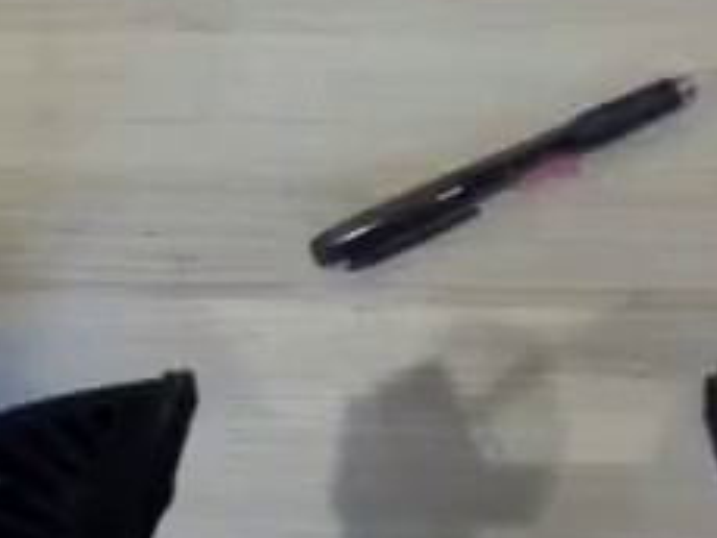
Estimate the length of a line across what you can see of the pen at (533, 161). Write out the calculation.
Physical size ≈ 13.4 cm
Edges: (318, 262), (698, 84)
Size in pixels = √((698 − 318)² + (262 − 84)²) = 420 px
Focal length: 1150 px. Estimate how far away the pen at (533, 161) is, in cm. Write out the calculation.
Depth = focal length × physical size ÷ size in pixels = 1150 × 13.4 ÷ 420 = 36.7 cm
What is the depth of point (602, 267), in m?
0.369
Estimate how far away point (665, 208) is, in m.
0.369
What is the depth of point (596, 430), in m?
0.366
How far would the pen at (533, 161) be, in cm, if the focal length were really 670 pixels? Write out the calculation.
Depth = focal length × physical size ÷ size in pixels = 670 × 13.4 ÷ 420 = 21.4 cm
